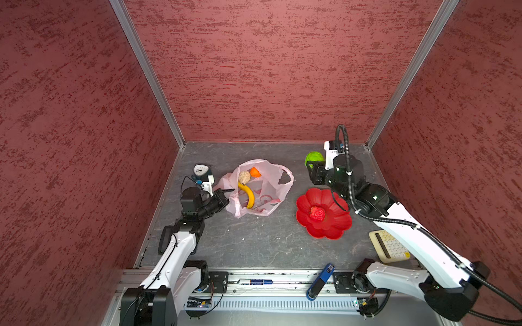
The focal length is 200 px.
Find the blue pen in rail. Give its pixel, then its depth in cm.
(246, 281), 74.7 cm
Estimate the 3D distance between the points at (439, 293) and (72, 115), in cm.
102.3
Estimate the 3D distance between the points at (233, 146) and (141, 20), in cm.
70.5
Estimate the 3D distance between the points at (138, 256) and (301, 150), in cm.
97.8
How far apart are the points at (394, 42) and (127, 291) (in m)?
1.202
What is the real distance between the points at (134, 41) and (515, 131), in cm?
131.1
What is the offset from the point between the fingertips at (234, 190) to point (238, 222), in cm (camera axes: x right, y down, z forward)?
0.1, 16.4, 9.4
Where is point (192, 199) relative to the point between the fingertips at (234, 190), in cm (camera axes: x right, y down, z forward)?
-10.1, -0.1, -19.9
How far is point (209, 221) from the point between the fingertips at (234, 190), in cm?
22.3
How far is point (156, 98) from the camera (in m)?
0.995
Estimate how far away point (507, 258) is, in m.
0.555
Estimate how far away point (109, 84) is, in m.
0.702
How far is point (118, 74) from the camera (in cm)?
74.2
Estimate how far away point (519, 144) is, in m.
0.531
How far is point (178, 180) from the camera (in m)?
1.066
